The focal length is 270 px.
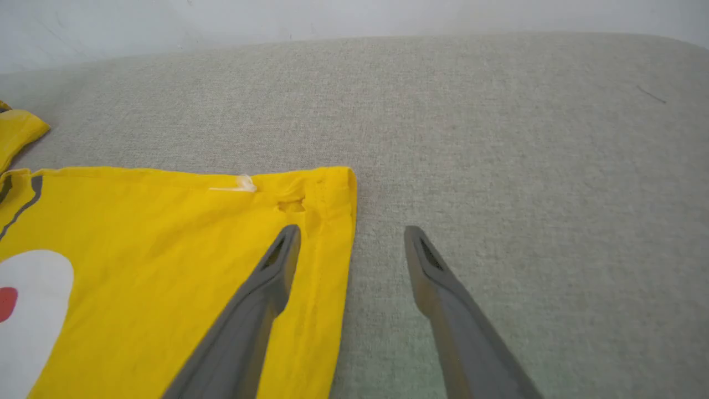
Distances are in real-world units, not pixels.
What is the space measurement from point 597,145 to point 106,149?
0.340 m

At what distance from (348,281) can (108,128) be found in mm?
233

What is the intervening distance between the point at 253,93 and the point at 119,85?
0.489 feet

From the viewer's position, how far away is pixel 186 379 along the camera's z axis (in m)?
0.054

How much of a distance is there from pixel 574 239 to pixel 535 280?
0.032 meters

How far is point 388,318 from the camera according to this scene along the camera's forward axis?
4.95 inches

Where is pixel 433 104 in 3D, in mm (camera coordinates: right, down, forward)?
(57, -67, 193)

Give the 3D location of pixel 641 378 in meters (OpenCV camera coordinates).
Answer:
(0.120, 0.074, 0.106)

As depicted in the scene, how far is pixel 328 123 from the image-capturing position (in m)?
0.192

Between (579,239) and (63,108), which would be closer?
(579,239)

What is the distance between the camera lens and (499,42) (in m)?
0.230

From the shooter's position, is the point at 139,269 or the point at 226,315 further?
the point at 139,269

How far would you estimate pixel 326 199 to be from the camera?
147 millimetres

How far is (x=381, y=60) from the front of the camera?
22.8cm

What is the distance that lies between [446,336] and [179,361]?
0.403 ft

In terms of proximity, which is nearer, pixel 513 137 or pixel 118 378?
pixel 118 378

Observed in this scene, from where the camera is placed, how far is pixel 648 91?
189 mm

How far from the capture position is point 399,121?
18.6cm

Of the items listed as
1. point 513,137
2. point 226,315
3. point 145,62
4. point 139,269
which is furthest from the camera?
point 145,62

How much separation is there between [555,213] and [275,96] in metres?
0.202

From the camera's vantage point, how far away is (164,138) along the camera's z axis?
19.9 cm

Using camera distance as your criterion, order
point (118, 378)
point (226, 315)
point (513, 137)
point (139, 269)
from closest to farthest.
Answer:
1. point (226, 315)
2. point (118, 378)
3. point (139, 269)
4. point (513, 137)

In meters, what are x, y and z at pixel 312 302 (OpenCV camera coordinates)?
(-0.019, 0.048, 0.128)
